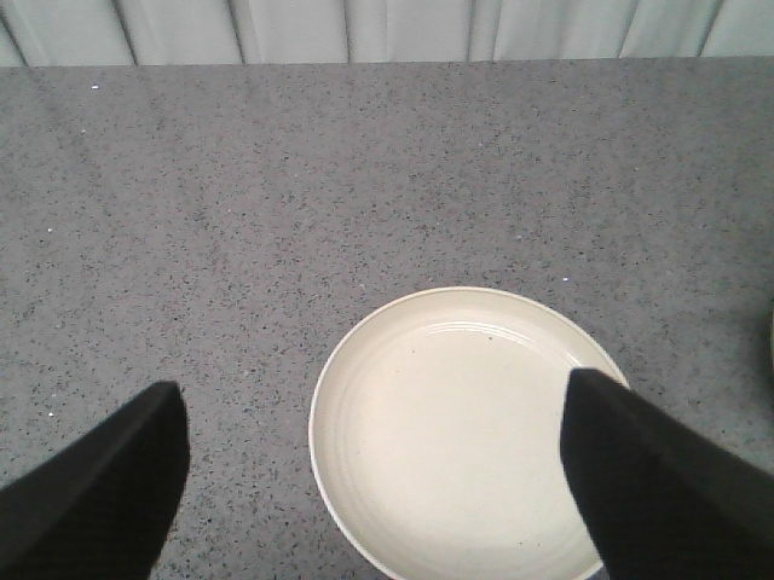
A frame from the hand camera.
Do I correct left or right to get aligned with the white plate located at (439,399)? -> The white plate located at (439,399)? right.
How far in front of the tool tip does the white plate located at (439,399) sit along the approach axis, ignoring sideways offset? In cm, please. -> The white plate located at (439,399): 22.5 cm.
